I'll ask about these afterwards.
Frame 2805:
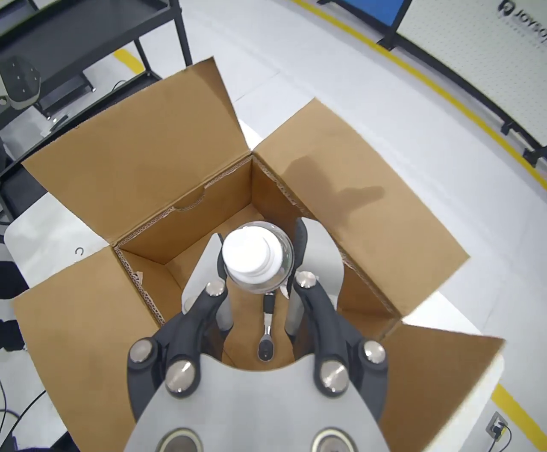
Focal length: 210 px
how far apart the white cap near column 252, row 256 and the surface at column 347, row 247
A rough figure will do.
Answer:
20 cm.
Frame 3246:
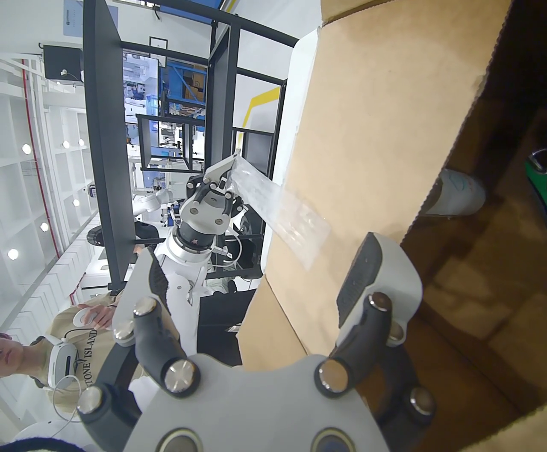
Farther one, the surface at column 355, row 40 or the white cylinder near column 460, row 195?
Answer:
The white cylinder near column 460, row 195.
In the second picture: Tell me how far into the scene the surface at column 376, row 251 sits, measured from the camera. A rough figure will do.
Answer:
9 cm.
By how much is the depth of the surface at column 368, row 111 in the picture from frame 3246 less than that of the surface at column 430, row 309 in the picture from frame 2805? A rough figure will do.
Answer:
29 cm.
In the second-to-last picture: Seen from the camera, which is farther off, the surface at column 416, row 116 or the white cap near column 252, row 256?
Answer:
The surface at column 416, row 116.
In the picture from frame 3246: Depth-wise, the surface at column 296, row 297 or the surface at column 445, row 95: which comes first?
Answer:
The surface at column 445, row 95.
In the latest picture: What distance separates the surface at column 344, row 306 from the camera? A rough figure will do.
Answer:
8 cm.
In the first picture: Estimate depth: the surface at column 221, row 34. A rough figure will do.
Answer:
153 cm.
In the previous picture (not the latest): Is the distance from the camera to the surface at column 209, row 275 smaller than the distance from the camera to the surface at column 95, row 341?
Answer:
Yep.
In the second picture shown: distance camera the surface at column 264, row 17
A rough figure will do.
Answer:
178 cm.
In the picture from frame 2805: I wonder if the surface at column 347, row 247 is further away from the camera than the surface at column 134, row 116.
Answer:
Yep.
